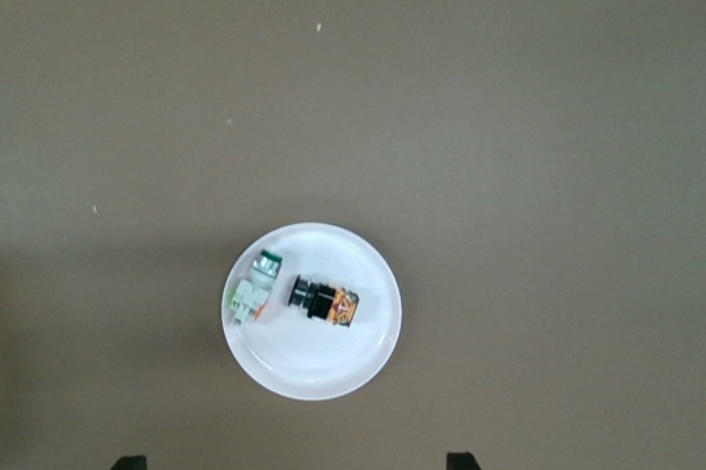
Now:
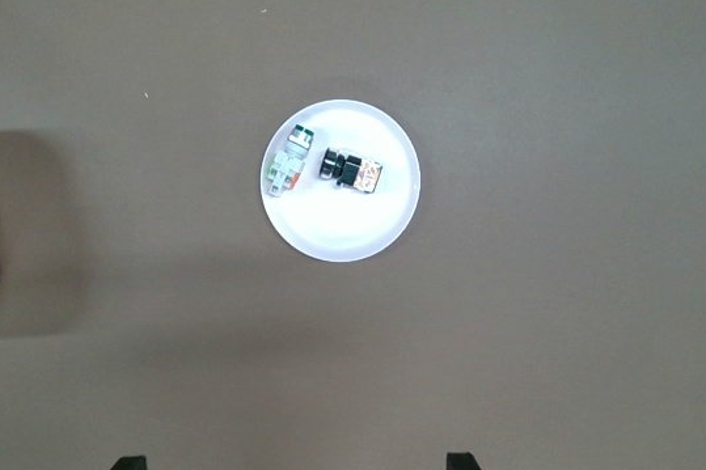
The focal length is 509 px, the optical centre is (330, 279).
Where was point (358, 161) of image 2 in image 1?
[331, 293]
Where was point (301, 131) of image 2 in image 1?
[267, 258]
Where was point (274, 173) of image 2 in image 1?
[236, 305]
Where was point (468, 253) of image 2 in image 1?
[455, 391]
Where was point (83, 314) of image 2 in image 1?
[17, 449]
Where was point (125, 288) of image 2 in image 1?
[66, 421]
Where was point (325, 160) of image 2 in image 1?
[295, 289]
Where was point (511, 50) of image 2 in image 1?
[505, 172]
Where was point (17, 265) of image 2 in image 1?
out of view
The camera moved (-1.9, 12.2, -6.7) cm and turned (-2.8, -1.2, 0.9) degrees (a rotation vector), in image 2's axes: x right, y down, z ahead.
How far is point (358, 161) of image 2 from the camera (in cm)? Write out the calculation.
In image 1: (331, 293)
Lens distortion: small
With the camera's turn undone = (331, 293) rotated by (2.8, 1.2, -0.9) degrees = (342, 268)
Parallax in y = 268 - 161 = 107 px
Pixels from centre = 268 - 279 = -11 px
Depth = (focal length * move down - pixels from centre * move ahead) / parallax = (509 * 12.2 - (-11) * (-6.7)) / 107 = (6209.8 - 73.7) / 107 = 6136.1 / 107 = 57.3 cm
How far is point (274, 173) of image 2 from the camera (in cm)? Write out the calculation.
In image 1: (236, 305)
Lens distortion: small
With the camera's turn undone = (236, 305) rotated by (2.8, 1.2, -0.9) degrees = (247, 281)
Parallax in y = 281 - 173 = 108 px
Pixels from centre = 281 - 279 = 2 px
Depth = (focal length * move down - pixels from centre * move ahead) / parallax = (509 * 12.2 - 2 * (-6.7)) / 108 = (6209.8 - (-13.4)) / 108 = 6223.2 / 108 = 57.6 cm
